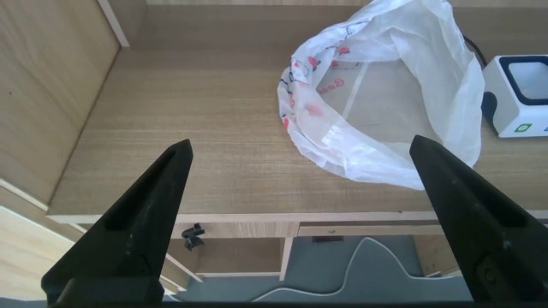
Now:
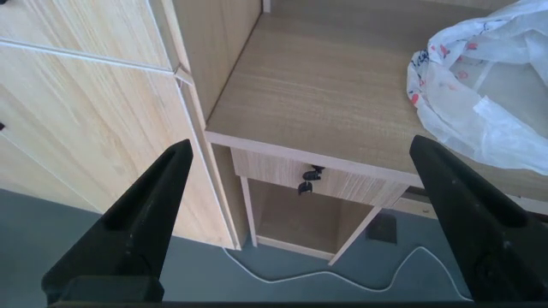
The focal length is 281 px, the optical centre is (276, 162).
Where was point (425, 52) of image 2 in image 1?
[291, 69]
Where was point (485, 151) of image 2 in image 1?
[353, 176]
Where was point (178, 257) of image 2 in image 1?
out of view
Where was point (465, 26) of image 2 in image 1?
[329, 34]
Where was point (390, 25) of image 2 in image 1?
[264, 38]
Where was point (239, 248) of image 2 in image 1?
[183, 289]
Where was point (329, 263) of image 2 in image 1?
[279, 278]
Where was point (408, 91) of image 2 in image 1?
[281, 115]
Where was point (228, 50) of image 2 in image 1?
[62, 111]
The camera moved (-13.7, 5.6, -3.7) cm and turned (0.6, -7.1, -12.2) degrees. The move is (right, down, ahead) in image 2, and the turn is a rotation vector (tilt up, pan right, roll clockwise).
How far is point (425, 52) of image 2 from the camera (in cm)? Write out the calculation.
In image 1: (291, 69)
Lens distortion: small
Without the rotation = (291, 69) rotated by (-0.6, 7.1, 12.2) degrees = (345, 80)
Shift in x = 345 - 425 = -80 px
Pixels from centre = 345 - 276 = 69 px
Depth = (focal length · move right - pixels from centre · move ahead) / shift = (281 · (-13.7) - 69 · (-3.7)) / (-80) = (-3849.7 - (-255.3)) / (-80) = -3594.4 / (-80) = 44.9 cm
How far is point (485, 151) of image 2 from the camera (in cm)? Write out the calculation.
In image 1: (353, 176)
Lens distortion: small
Without the rotation = (353, 176) rotated by (-0.6, 7.1, 12.2) degrees = (386, 200)
Shift in x = 386 - 485 = -99 px
Pixels from centre = 386 - 276 = 110 px
Depth = (focal length · move right - pixels from centre · move ahead) / shift = (281 · (-13.7) - 110 · (-3.7)) / (-99) = (-3849.7 - (-407)) / (-99) = -3442.7 / (-99) = 34.8 cm
